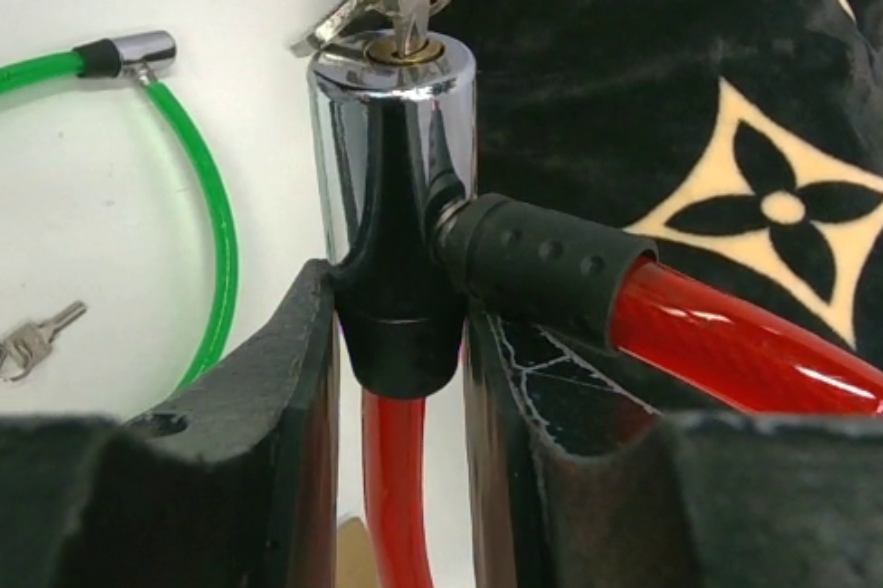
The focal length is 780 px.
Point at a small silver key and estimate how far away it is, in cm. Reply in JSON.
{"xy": [28, 342], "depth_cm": 35.8}
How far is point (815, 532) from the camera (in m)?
0.032
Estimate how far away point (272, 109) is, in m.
0.509
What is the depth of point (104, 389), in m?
0.374
